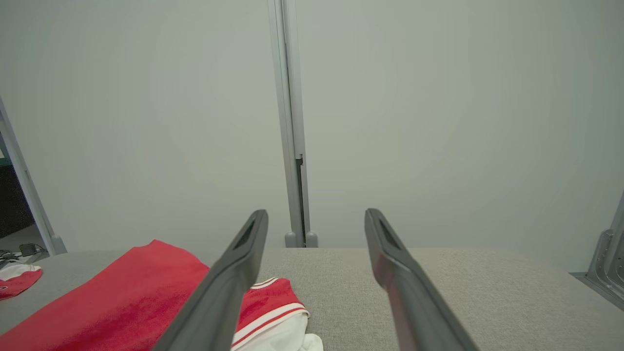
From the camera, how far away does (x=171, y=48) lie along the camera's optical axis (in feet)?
2.176

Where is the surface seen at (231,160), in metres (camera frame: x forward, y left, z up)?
(0.745, 0.250, 0.112)

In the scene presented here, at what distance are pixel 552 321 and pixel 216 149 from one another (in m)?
0.803

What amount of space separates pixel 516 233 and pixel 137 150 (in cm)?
121.6

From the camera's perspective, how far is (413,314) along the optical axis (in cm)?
6.3

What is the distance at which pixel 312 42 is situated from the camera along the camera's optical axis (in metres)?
0.622

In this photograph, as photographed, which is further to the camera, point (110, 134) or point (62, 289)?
point (110, 134)

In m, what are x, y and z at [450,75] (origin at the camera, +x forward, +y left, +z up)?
(0.607, -0.357, 0.311)

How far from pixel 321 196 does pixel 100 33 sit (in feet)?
2.657

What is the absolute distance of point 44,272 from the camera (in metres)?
0.433

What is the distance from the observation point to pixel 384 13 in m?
0.584

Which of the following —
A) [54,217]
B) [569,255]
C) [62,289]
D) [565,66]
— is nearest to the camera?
[62,289]

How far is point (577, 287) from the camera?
32.4 centimetres

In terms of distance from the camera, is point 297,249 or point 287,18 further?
point 287,18

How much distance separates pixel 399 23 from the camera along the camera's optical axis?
587 millimetres

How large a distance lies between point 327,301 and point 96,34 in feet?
3.165

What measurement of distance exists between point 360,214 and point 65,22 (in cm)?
106.2

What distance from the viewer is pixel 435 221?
0.730 meters

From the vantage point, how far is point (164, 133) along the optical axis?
742 mm

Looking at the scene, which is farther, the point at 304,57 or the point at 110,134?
the point at 110,134

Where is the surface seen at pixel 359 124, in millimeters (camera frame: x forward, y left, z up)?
(671, -134, 202)

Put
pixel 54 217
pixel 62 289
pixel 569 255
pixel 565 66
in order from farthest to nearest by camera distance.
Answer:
pixel 54 217, pixel 569 255, pixel 565 66, pixel 62 289

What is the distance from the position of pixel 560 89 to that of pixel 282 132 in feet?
2.438
